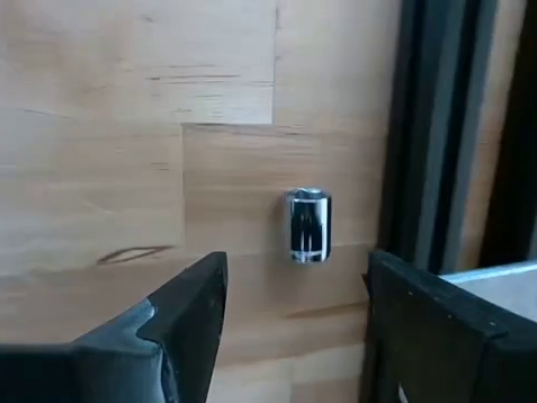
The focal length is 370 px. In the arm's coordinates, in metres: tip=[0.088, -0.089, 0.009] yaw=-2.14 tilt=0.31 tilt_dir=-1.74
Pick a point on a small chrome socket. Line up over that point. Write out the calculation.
Small chrome socket: pixel (309, 225)
Going straight down, the gripper lands at: (279, 244)
Offset right in the image ≈ 0.008 m
Offset up in the image ≈ 0.008 m
Image right, in the arm's axes = (cos(yaw), sin(yaw)) = (cos(-2.14), sin(-2.14)) = (-0.539, -0.842)
Image up, in the arm's axes = (-sin(yaw), cos(yaw)) = (0.842, -0.539)
Move = offset right · image right + offset up · image up = 0.008 · (-0.539, -0.842) + 0.008 · (0.842, -0.539) = (0.002, -0.011) m
Target = tip + move = (0.088, -0.089) + (0.002, -0.011) = (0.090, -0.100) m
Length of the move = √(0.002² + (-0.011)²) = 0.011 m
Lined up to begin with (within 0.02 m)? 0.011 < 0.02, so yes
